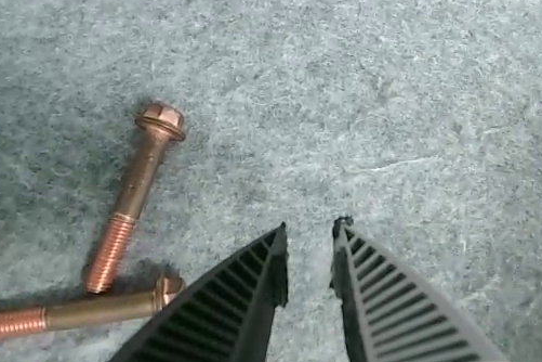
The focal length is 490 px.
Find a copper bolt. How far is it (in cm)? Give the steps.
Location: (159, 120)
Opposite edges: (92, 265), (170, 108)
Span in the image = sqrt((170 - 92)^2 + (265 - 108)^2) = 175 px
Real span ≈ 6.6 cm
Distance = focal length * real span / span in the image = 490 * 6.6 / 175 = 18.5 cm
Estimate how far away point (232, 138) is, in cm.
21.2
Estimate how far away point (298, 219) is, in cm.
20.9
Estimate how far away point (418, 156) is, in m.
0.231
